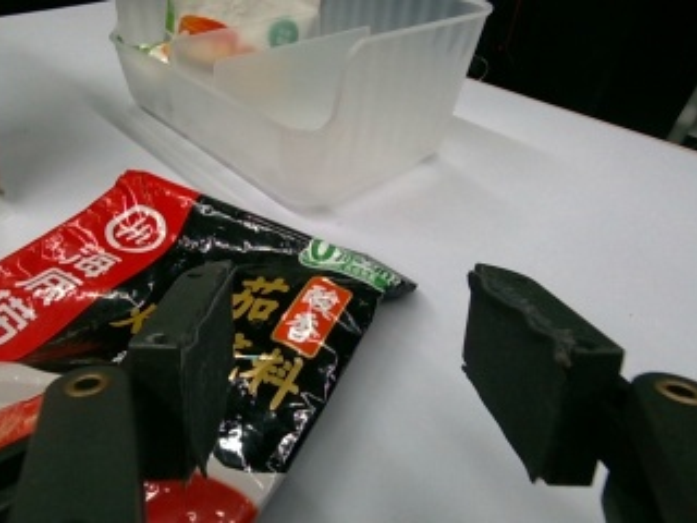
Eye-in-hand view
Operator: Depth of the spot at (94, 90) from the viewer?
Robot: Close to 37.0 centimeters.
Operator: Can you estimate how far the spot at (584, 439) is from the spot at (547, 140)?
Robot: I get 32.3 centimeters.
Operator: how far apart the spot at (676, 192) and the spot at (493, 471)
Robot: Around 24.4 centimeters.
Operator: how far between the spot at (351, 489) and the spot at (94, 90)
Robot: Somewhere around 37.0 centimeters.
